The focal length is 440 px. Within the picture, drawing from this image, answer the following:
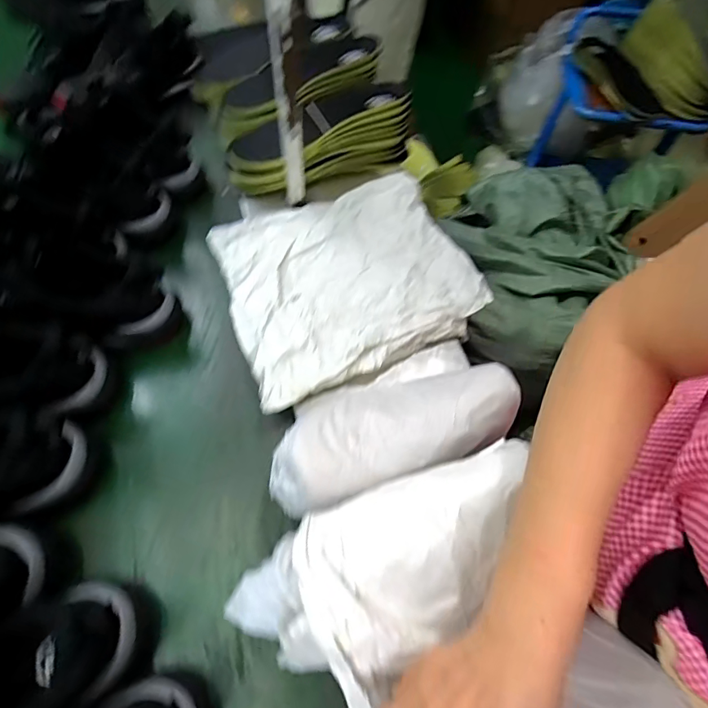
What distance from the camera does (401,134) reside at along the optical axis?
0.735 m

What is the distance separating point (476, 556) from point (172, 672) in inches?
12.86

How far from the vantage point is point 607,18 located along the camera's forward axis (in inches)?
46.83

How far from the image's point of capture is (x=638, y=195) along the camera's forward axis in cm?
106.2

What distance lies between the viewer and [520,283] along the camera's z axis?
35.30 inches

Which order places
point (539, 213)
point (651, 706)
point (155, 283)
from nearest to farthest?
point (651, 706)
point (155, 283)
point (539, 213)

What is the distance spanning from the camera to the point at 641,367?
25.4cm

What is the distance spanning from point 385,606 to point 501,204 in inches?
40.62

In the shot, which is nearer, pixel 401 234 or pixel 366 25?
pixel 401 234

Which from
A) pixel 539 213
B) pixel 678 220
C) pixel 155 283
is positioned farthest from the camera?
pixel 539 213

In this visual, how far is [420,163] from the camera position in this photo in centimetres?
128.4

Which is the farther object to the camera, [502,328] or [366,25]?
[366,25]

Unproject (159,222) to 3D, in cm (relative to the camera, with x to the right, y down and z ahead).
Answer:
(-30.1, -20.4, 68.8)

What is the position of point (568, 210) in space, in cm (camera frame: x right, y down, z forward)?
(50.6, -33.8, 104.7)

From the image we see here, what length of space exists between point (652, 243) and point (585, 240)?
0.518ft

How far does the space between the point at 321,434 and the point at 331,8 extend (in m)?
1.522

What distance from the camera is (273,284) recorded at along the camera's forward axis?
0.613 metres

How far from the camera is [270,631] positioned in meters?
0.356

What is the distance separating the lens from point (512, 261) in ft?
2.981

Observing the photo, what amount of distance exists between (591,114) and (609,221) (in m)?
0.355

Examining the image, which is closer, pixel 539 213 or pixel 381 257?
pixel 381 257

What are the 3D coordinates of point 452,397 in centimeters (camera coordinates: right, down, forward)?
(8.8, 3.9, 39.7)

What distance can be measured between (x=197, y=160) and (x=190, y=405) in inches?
16.11
